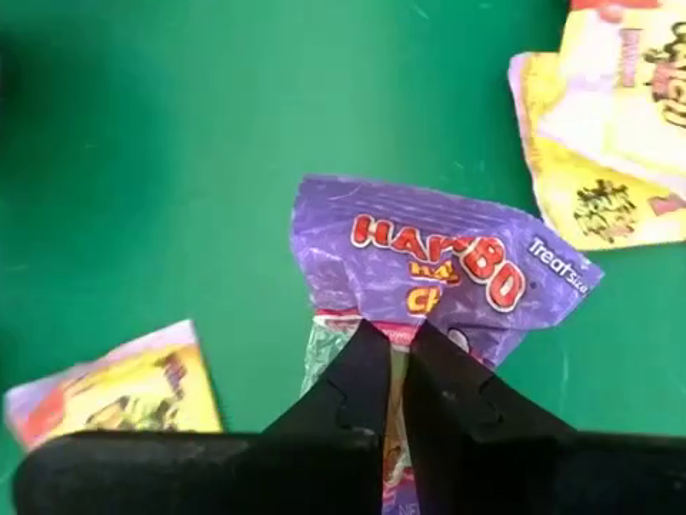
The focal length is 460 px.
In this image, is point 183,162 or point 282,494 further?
point 183,162

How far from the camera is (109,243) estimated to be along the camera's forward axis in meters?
0.193

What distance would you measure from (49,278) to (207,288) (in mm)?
71

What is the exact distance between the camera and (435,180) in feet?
0.610

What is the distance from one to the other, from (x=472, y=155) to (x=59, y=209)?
0.579 feet

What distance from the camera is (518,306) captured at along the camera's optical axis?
0.345 feet

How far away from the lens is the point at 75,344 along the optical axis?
0.616 ft

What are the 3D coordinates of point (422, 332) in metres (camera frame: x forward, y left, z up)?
(0.095, -0.016, -0.015)

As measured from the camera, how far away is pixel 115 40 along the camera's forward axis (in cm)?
20.6

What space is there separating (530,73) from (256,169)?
0.114 m

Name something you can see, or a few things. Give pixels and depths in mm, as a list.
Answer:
- purple packet (440, 272): 102 mm
- yellow packet (119, 386): 172 mm

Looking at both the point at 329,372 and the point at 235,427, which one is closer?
the point at 329,372

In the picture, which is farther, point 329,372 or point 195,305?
point 195,305

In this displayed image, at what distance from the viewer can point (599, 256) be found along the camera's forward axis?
0.177m

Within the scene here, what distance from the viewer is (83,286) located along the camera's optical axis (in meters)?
0.191

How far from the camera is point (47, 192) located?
0.198m

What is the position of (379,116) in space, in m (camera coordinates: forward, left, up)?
(0.192, -0.015, 0.058)

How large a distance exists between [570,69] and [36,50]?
229 millimetres
